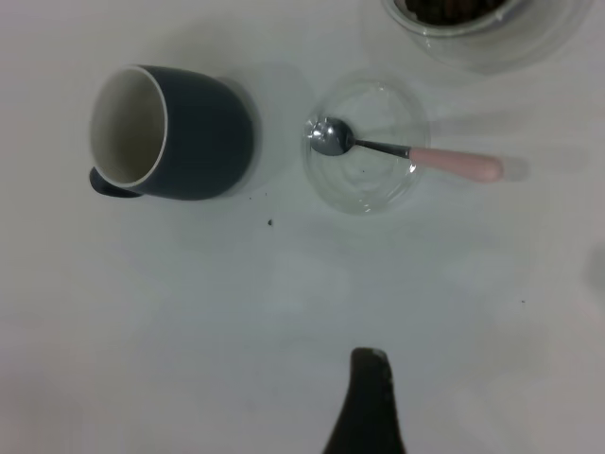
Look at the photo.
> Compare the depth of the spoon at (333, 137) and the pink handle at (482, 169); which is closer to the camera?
the pink handle
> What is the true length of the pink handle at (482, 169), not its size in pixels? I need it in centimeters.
about 5.9 cm
